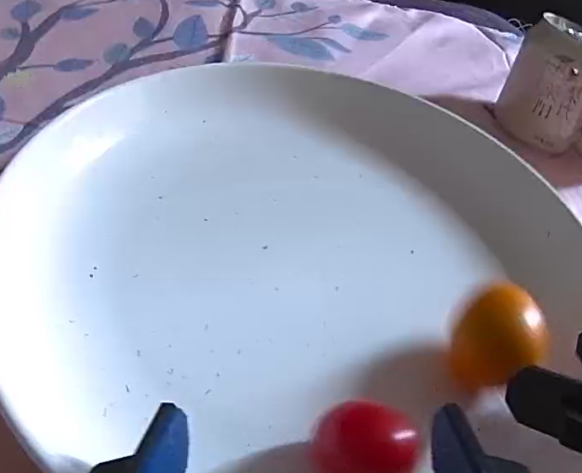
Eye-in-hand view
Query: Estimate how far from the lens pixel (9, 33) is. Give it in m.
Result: About 0.326 m
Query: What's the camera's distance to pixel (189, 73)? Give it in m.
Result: About 0.257 m
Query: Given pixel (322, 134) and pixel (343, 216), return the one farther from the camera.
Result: Pixel (322, 134)
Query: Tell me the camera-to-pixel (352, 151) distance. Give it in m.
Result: About 0.275 m
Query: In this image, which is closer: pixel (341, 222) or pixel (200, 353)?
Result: Pixel (200, 353)
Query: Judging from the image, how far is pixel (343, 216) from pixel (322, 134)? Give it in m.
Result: About 0.061 m
